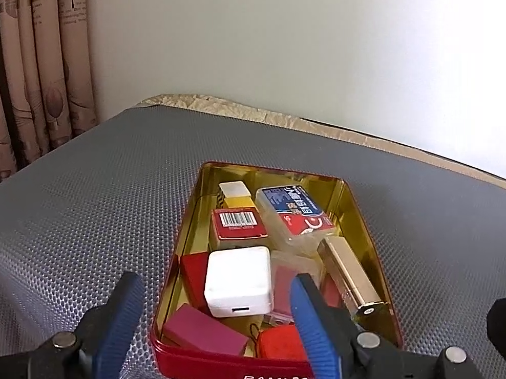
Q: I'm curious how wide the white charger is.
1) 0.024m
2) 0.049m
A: 2
